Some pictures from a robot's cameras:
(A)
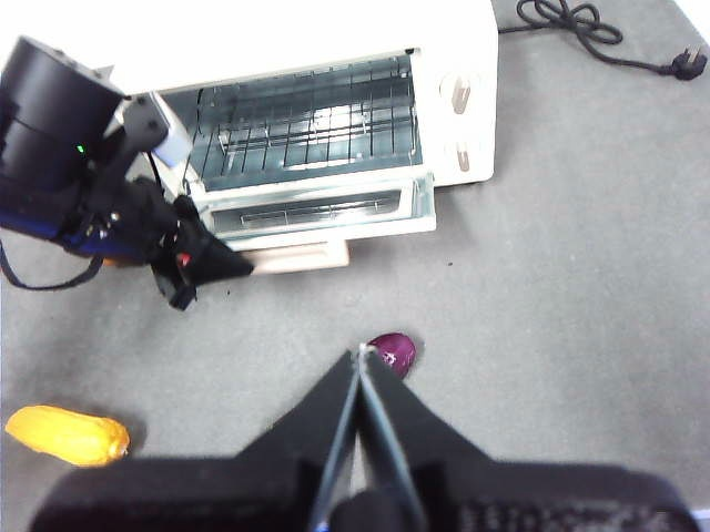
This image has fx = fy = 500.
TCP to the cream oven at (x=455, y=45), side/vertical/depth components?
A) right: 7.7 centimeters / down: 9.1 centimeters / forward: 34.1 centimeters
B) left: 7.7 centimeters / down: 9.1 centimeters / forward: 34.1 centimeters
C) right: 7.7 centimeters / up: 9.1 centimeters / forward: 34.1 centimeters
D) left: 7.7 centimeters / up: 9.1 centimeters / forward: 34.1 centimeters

C

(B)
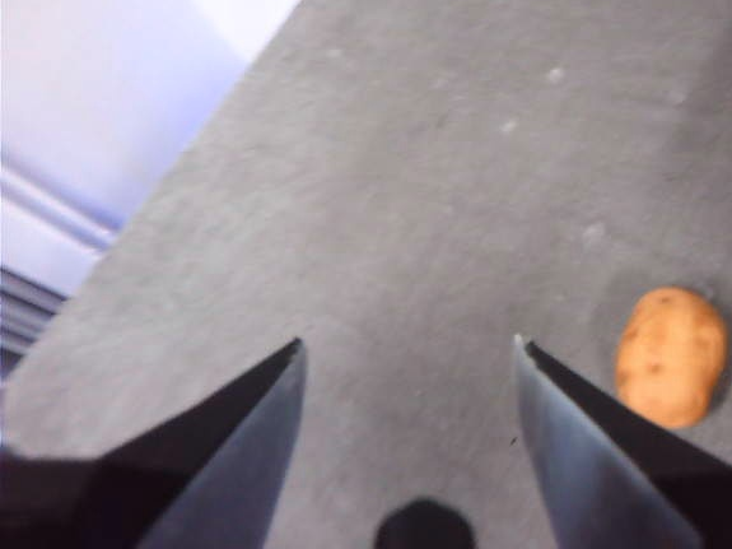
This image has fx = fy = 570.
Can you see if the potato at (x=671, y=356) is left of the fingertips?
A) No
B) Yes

A

